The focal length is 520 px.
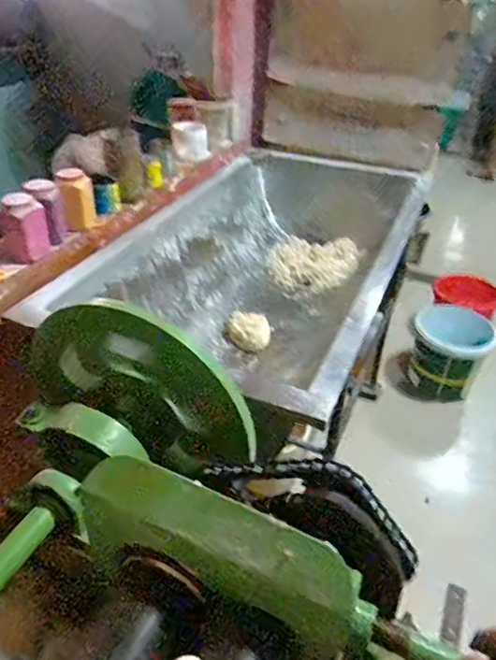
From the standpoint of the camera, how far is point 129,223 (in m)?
1.511

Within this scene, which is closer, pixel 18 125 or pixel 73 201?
pixel 73 201

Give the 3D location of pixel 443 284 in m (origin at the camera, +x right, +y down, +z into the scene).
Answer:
(0.912, -0.212, 2.445)

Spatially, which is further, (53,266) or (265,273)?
(265,273)

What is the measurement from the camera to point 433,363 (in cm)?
221.9

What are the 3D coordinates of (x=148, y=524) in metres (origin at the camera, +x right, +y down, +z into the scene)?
(-0.116, 0.228, 0.611)

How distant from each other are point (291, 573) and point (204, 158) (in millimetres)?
1544

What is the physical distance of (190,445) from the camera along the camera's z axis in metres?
0.938

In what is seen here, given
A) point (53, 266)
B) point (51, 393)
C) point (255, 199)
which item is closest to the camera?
point (51, 393)

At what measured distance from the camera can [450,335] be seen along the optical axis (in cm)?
206.1

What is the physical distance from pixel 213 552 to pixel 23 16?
86.04 inches

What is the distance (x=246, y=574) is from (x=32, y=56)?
2.135 m

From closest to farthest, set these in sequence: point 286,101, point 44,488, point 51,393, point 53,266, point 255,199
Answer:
1. point 44,488
2. point 51,393
3. point 53,266
4. point 286,101
5. point 255,199

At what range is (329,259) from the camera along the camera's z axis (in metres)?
2.031

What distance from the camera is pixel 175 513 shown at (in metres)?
0.597

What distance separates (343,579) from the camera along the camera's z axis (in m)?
0.545

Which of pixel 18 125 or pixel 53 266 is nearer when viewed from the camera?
pixel 53 266

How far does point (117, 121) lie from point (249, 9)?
2.063 ft

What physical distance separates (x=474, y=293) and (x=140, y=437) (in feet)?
6.688

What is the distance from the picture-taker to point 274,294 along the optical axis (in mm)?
1935

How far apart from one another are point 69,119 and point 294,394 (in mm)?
1618

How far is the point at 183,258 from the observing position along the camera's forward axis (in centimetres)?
165.8

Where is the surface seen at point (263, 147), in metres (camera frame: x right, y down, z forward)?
(0.062, -0.731, 2.089)
